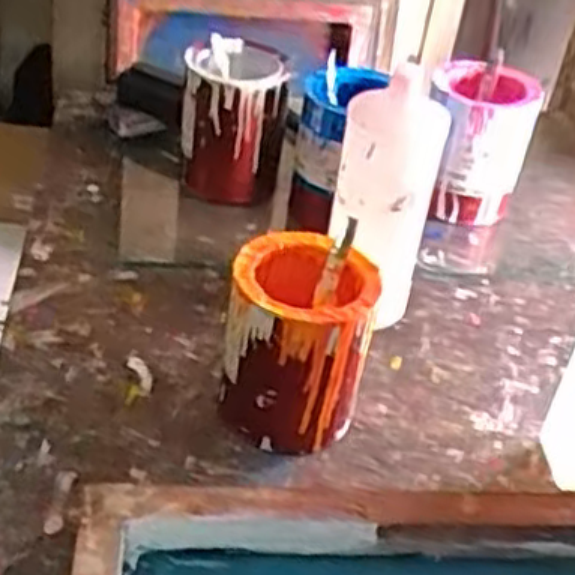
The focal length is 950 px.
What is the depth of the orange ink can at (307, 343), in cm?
74.7
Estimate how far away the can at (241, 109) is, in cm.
101.8
